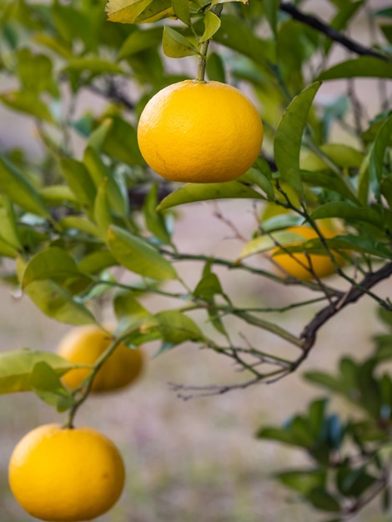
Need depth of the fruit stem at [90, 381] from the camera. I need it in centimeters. Around 89.4 cm.
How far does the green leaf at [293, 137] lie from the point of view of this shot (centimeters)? Around 75.6 cm.
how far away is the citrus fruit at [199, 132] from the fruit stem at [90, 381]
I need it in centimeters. Around 30.9 cm.
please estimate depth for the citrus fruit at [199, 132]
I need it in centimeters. Around 65.8 cm.
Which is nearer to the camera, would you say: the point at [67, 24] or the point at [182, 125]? The point at [182, 125].
